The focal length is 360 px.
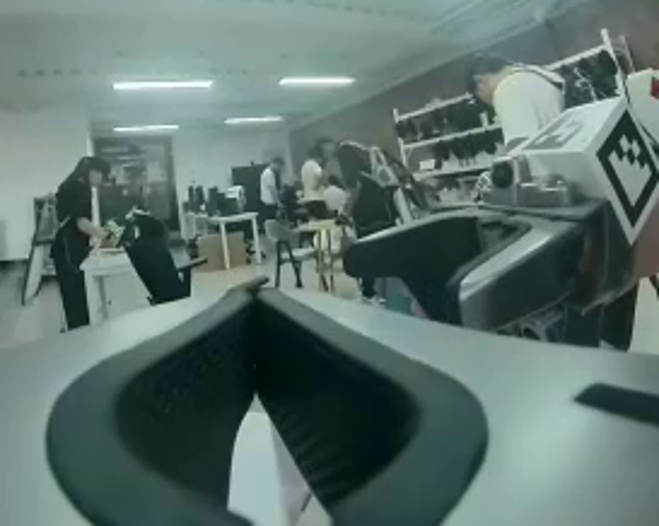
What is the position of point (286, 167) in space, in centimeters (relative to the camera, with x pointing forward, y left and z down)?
(511.0, 59.7, -133.3)

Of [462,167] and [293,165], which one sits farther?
[293,165]

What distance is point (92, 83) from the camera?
3.503m

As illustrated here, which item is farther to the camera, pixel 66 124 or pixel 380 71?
pixel 380 71

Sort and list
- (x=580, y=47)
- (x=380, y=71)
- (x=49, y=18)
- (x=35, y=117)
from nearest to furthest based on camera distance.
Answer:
(x=49, y=18)
(x=580, y=47)
(x=35, y=117)
(x=380, y=71)

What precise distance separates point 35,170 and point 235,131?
2863mm

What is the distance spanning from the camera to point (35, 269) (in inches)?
81.17

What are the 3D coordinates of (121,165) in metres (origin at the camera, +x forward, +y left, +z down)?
(4.162, 2.693, -1.134)

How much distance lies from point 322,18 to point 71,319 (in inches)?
136.97

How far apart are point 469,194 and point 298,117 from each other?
2.642 metres

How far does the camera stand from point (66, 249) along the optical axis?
7.180 ft

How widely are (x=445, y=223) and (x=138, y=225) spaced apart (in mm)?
1722

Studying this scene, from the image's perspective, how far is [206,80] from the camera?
3793 mm

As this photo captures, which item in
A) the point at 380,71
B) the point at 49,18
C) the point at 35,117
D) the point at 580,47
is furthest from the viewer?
the point at 380,71

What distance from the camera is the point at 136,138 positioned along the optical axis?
4.134 metres

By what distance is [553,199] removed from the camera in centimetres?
21.1

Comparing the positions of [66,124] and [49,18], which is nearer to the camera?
[49,18]

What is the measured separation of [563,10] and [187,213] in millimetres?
5168

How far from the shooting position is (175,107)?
13.839 feet

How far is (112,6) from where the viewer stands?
2008 millimetres

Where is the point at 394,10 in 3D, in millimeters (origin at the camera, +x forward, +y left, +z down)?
(3321, -837, -2598)

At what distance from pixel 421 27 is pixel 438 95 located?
983 millimetres

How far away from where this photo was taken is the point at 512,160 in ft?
0.784
